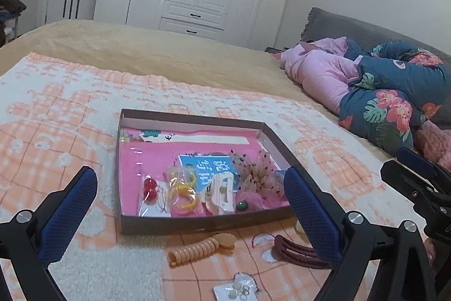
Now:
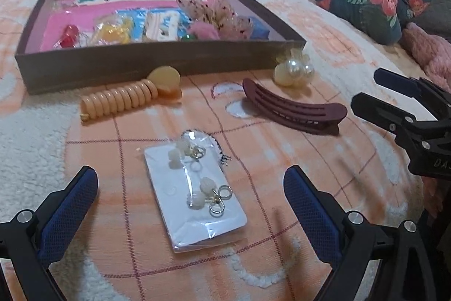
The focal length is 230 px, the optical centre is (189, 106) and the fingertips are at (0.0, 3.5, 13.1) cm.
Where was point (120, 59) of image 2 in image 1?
[196, 223]
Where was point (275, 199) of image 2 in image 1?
out of view
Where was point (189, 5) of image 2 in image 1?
[240, 165]
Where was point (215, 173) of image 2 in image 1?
out of view
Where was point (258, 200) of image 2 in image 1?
out of view
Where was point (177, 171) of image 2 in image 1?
[233, 300]
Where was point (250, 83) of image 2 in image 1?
[279, 238]
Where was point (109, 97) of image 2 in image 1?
[190, 251]
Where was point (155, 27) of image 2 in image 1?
[217, 191]
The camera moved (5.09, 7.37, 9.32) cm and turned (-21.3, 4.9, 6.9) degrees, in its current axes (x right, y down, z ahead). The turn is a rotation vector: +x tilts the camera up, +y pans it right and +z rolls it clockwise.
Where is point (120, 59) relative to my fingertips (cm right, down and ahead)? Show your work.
In image 1: (196, 223)
Lens distortion: too large to triangulate
Depth ~ 17.1 cm
Right of the camera ~ -5.3 cm
Down from the camera ~ -3.6 cm
From the fingertips = (right, down, depth) - fingertips = (-5.3, -3.6, 17.1) - (0.0, 3.5, 13.1) = (-5.3, -7.1, 4.0) cm
Between the fingers? no
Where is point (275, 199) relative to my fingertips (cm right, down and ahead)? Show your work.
In image 1: out of view, so can't triangulate
Depth ~ 12.7 cm
Right of the camera ~ 5.4 cm
Down from the camera ~ 5.8 cm
From the fingertips = (right, down, depth) - fingertips = (5.4, 5.8, 12.7) - (0.0, 3.5, 13.1) = (5.4, 2.3, -0.4) cm
Between the fingers? no
